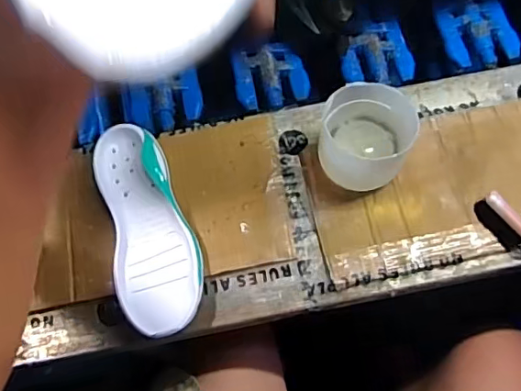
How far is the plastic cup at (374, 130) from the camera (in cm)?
57.2
